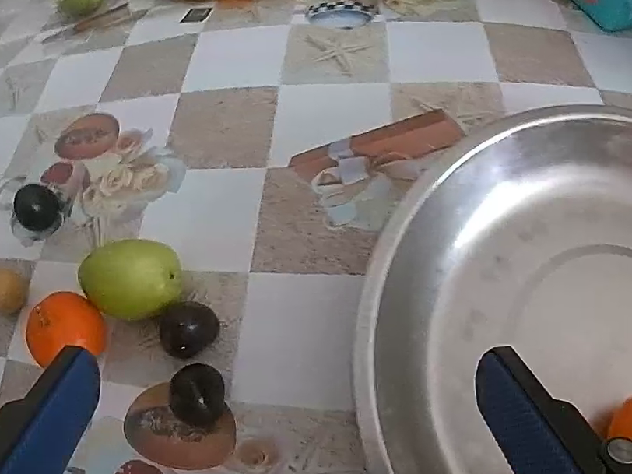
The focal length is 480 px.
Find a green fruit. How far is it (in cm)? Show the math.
Pixel: (132, 278)
Edge pixels: (129, 239), (129, 320)
Size in the image = 320 − 239 = 81 px
Actual size ≈ 3.6 cm
Depth = focal length × actual size ÷ size in the image = 480 × 3.6 ÷ 81 = 21.3 cm
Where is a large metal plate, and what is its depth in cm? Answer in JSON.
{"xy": [599, 242], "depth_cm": 19.4}
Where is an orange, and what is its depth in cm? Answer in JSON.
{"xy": [63, 320], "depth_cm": 19.5}
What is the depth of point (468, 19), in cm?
28.9
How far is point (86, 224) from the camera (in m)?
0.263
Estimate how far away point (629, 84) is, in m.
0.240
